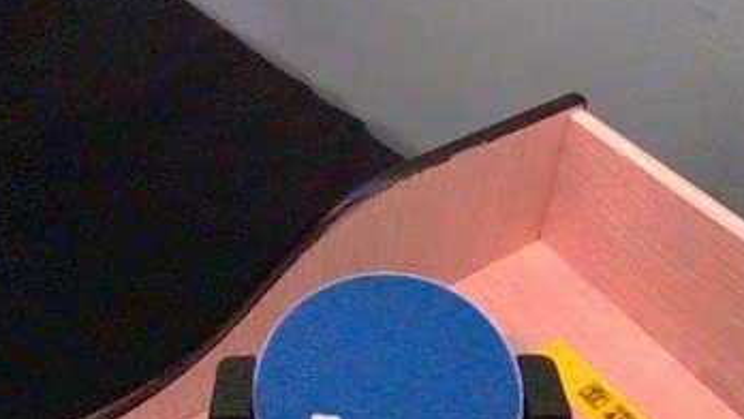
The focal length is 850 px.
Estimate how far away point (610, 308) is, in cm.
26.0
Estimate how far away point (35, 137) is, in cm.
45.2
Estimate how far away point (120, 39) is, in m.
0.53
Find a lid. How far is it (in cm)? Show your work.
Location: (390, 394)
Edges: (253, 397), (522, 397)
Size in the image = 522 - 253 = 269 px
Real size ~ 4.6 cm
Depth = focal length * real size / size in the image = 850 * 4.6 / 269 = 14.5 cm
